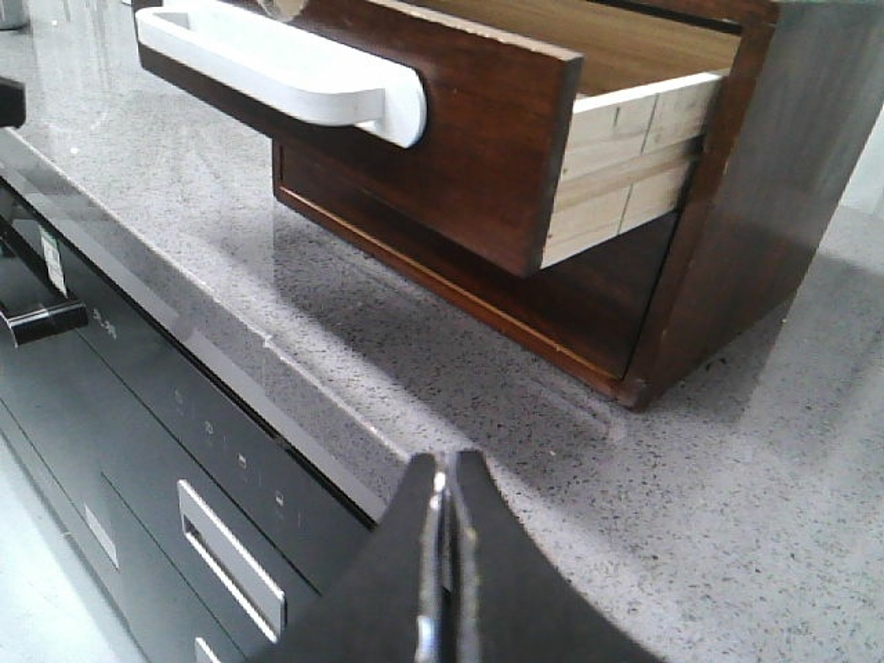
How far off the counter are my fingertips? 0.139m.
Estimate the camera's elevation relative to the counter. 0.228m.
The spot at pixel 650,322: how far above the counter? 0.056m.
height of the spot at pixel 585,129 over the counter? 0.164m.
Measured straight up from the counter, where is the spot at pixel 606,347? 0.029m.
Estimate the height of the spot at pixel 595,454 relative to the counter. 0.000m.
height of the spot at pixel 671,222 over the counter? 0.108m.
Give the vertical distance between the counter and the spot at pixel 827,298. 0.000m.
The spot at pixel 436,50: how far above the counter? 0.179m.
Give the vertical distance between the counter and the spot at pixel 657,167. 0.139m.
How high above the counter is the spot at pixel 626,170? 0.142m.
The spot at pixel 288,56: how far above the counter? 0.158m.
